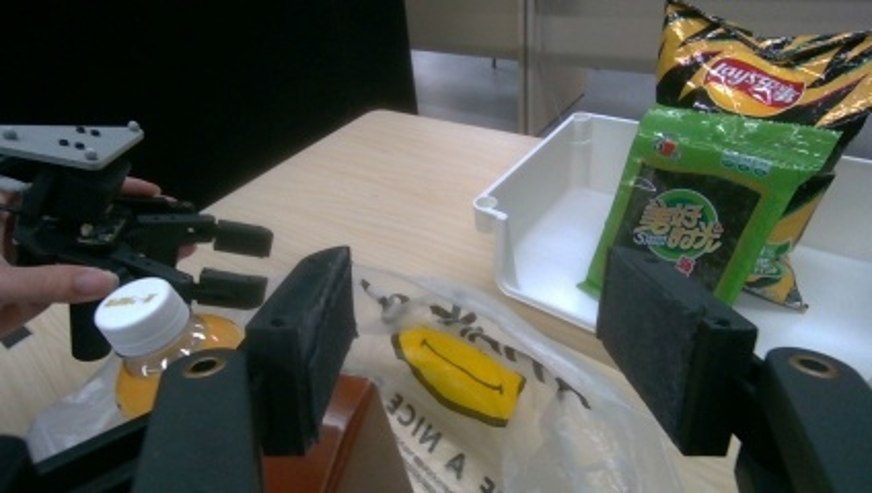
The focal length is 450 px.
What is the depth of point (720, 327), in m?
0.07
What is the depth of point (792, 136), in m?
0.26
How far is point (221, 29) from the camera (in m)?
1.25
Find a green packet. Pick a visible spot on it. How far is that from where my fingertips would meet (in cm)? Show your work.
Where the fingertips would meet: pixel (471, 273), depth ≈ 11.2 cm
Green packet: pixel (718, 167), depth ≈ 28.7 cm
Ahead = object depth - fingertip depth = 28.7 - 11.2 = 17.5 cm
Right of the fingertips ≈ 17.4 cm
Down from the fingertips ≈ -5.8 cm
Straight-line distance = √(ahead² + right² + down²) = √(17.5² + 17.4² + (-5.8)²) = 25.4 cm
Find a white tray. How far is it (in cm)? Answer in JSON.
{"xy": [543, 206], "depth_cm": 44.7}
